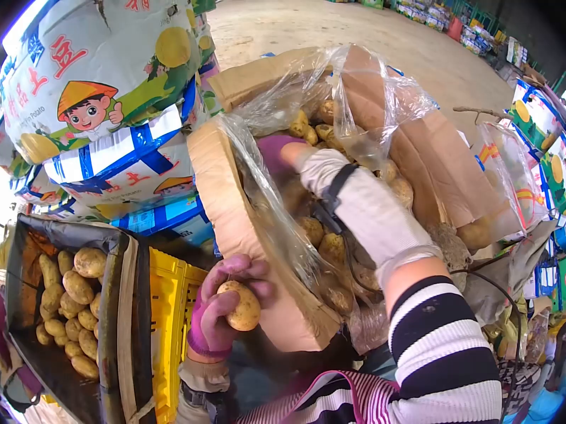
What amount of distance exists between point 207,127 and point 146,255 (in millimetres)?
243

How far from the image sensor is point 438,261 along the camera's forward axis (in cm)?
20.0

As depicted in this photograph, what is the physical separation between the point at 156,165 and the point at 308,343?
411mm

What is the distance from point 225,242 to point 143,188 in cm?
28.3

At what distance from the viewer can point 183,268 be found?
0.427 meters

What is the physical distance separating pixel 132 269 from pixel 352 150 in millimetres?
501

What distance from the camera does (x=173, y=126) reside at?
32.6 cm

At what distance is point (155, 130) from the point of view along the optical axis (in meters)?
0.321

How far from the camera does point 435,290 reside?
15.8 centimetres

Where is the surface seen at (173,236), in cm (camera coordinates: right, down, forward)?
(-34.7, 7.4, 62.7)

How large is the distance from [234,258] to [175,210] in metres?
0.416

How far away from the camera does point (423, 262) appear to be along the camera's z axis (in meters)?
0.195

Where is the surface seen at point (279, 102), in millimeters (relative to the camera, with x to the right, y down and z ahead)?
(-5, -223, 400)

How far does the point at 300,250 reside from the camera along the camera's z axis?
370 millimetres

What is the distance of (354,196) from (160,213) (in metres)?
0.549

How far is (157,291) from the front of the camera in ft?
1.113

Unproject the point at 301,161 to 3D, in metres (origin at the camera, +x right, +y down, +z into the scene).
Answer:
(0.030, -0.082, 0.346)

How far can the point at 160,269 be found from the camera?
34.1cm
